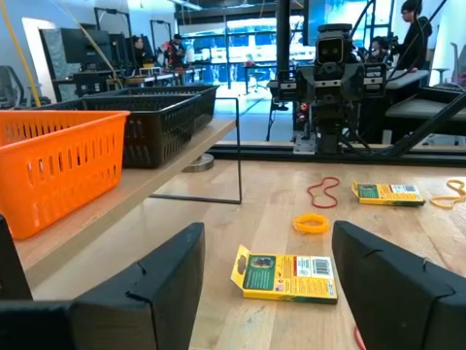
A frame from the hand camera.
Report the box at pixel (x=272, y=276)'s offset above or below the gripper's aim line in the end effector's frame. Report lengths in cm. No need to be exact. Answer: 17 cm down
Please report the left/right offset of the orange bin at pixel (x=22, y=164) from the gripper. Report lengths in cm. No need to be exact. Answer: 12 cm left
What lateral offset do the fingertips have to make up to be aligned with the box at pixel (x=272, y=276), in cm? No need to be exact. Answer: 3 cm right
Advance the TCP 12 cm along its approach direction: would it remain short of the orange bin? Write 1 for yes and 0 for no. Answer: 0
Would the hand remain short of the box at pixel (x=272, y=276) following a 34 cm forward move along its axis? Write 1 for yes and 0 for no. Answer: 0
